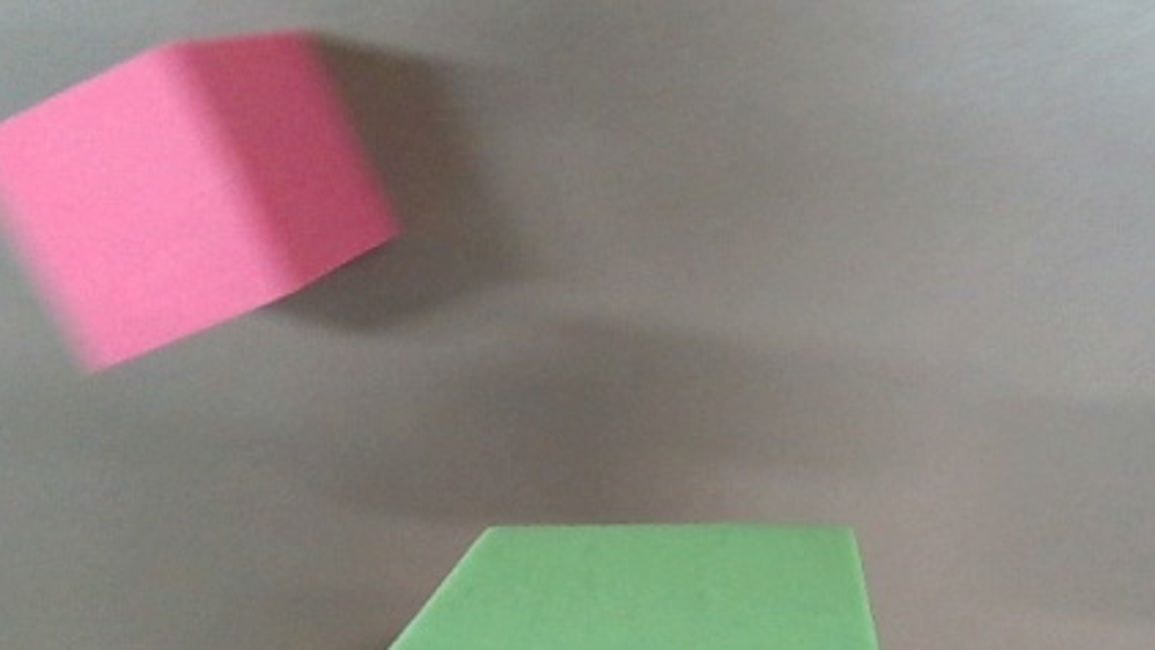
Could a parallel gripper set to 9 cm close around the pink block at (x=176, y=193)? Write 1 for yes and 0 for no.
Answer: 1
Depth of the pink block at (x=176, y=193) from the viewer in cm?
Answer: 24.0 cm
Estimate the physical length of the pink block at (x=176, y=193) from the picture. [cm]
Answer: 8.7 cm
